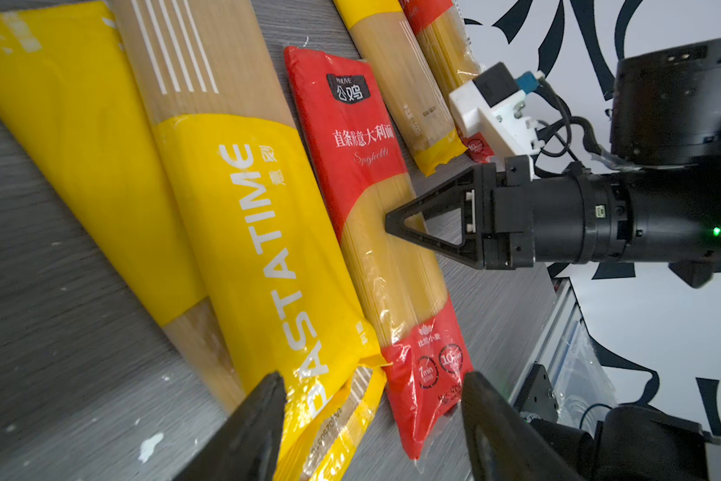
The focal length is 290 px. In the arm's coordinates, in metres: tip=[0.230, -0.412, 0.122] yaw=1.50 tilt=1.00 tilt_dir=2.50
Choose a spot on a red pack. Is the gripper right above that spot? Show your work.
Red pack: pixel (356, 155)
Spot straight below the gripper: (295, 375)
Error right in the image ≈ 0.053 m
Error up in the image ≈ 0.137 m
Image right, in the arm's axes = (cos(yaw), sin(yaw)) = (cos(1.50), sin(1.50)) = (0.071, 0.997)
Image up, in the arm's axes = (-sin(yaw), cos(yaw)) = (-0.997, 0.071)
Move = error right × image right + error up × image up = 0.053 × (0.071, 0.997) + 0.137 × (-0.997, 0.071) = (-0.133, 0.063) m
Target = tip + move = (0.230, -0.412) + (-0.133, 0.063) = (0.097, -0.349) m
Length of the move = √((-0.133)² + 0.063²) = 0.147 m
Lined up (within 0.02 m)? 0.147 ≥ 0.02, so no
